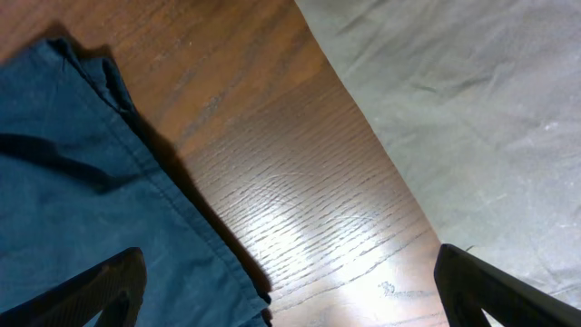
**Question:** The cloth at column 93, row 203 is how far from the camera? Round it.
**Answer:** 23 centimeters

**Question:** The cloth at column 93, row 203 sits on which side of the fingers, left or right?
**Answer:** Left

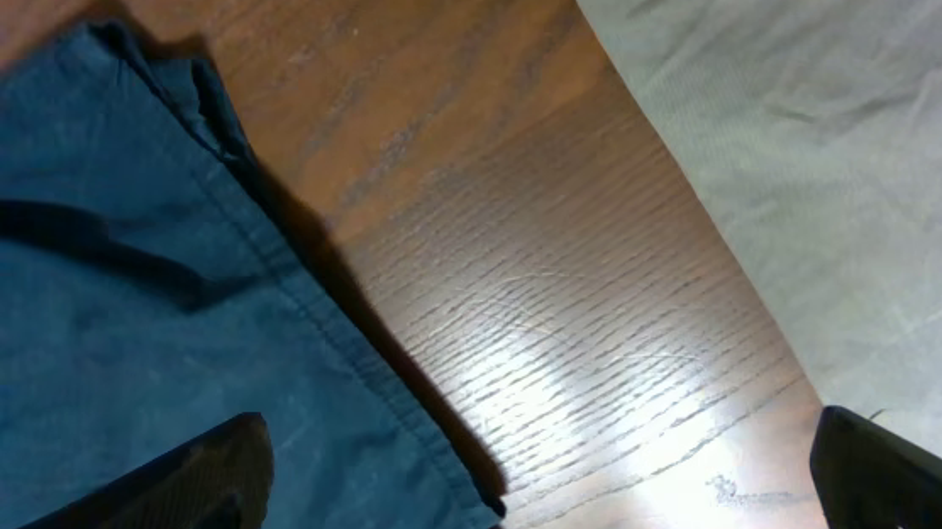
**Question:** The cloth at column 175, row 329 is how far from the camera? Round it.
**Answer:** 23 centimeters

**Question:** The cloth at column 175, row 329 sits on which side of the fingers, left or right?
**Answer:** Left

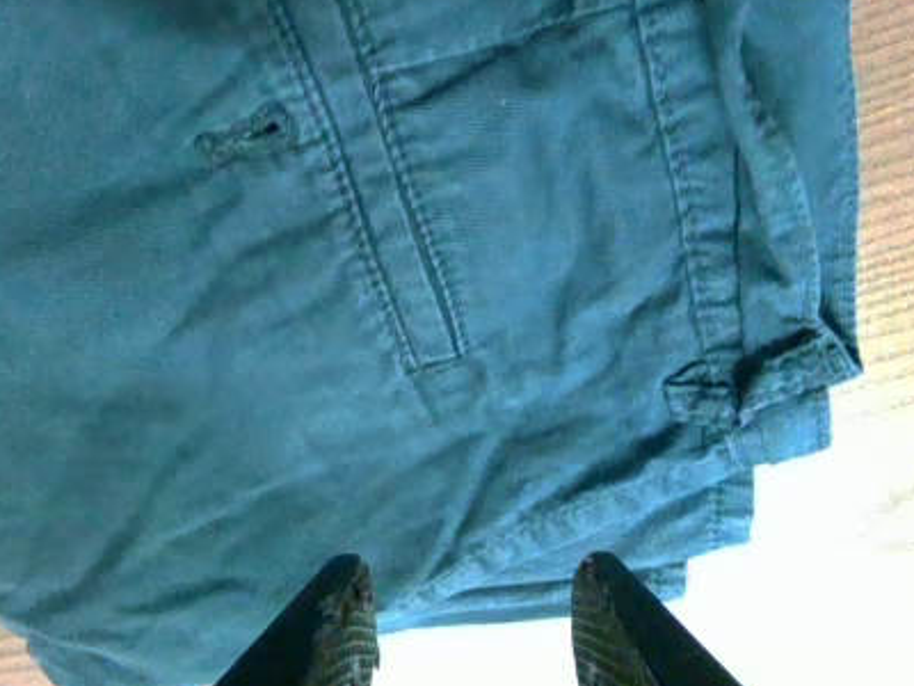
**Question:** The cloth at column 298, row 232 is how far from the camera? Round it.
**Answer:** 19 centimeters

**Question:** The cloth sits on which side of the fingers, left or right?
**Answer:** Left

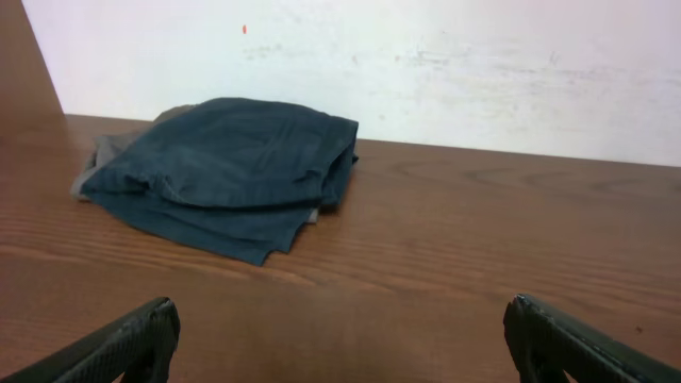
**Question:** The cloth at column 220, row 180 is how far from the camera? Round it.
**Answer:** 36 centimeters

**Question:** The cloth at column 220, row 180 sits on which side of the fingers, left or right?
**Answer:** Left

